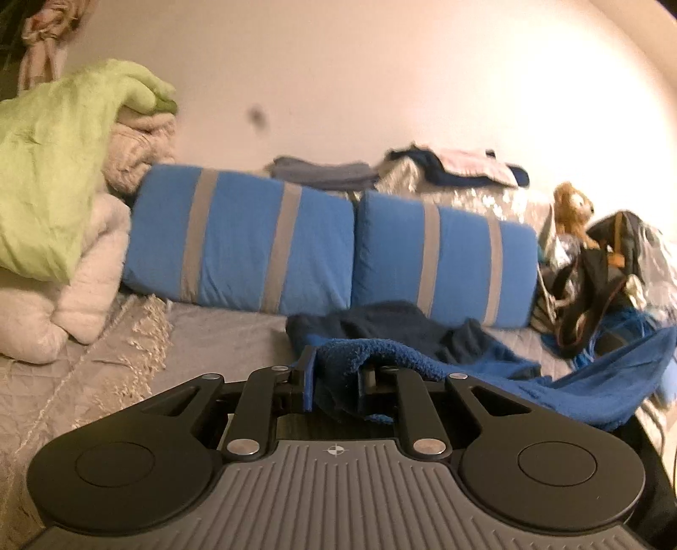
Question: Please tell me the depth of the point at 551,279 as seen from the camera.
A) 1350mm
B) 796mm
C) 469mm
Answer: B

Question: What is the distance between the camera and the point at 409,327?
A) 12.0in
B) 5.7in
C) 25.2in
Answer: C

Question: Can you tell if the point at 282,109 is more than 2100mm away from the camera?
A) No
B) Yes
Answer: A

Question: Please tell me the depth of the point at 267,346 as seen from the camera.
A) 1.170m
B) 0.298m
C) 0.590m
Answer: C

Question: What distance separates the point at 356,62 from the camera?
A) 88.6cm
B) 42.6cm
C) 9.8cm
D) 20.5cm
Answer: A

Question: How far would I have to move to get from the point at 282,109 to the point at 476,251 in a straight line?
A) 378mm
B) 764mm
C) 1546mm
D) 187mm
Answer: B

